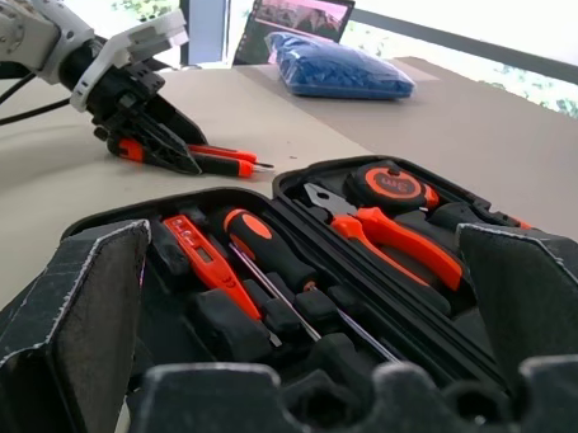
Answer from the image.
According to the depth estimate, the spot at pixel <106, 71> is 387 mm from the camera.
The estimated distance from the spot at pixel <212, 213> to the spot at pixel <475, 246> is 269 mm.
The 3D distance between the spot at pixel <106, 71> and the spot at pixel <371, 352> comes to 292 mm.
